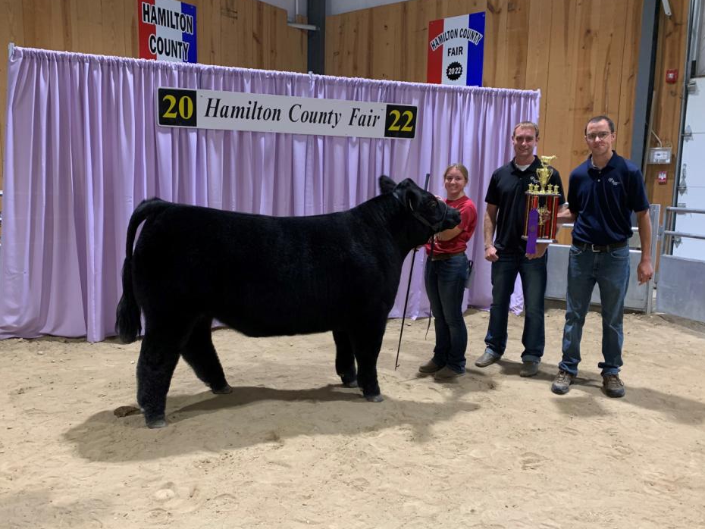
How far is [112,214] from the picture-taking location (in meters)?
4.54

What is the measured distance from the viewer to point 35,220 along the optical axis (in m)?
4.35

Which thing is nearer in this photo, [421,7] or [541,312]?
[541,312]

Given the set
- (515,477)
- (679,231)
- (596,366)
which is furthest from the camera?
(679,231)

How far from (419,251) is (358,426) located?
2.74 metres

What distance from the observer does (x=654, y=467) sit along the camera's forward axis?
2.64 m

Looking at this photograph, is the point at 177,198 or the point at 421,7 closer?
the point at 177,198

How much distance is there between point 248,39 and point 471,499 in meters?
7.01

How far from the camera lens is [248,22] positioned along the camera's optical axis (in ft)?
25.3

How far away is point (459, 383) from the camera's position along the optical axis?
373cm

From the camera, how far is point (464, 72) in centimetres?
744

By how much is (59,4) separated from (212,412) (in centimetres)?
496

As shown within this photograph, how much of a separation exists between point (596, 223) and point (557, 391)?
107 centimetres

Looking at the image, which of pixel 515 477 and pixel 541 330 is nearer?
pixel 515 477

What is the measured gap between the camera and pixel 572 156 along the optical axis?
22.2ft

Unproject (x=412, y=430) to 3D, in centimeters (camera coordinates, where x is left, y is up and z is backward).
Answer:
(-32, -87, -297)

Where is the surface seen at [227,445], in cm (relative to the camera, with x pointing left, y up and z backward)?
(61, -88, -275)

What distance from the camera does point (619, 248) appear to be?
10.9ft

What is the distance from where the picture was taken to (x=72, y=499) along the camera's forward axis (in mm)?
2249

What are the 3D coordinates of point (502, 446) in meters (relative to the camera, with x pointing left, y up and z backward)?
(-0.75, -0.91, -2.83)

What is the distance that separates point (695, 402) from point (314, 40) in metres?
7.16

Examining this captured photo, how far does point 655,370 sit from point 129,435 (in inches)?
139

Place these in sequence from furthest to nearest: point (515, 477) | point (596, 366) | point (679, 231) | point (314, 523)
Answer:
point (679, 231) > point (596, 366) > point (515, 477) > point (314, 523)
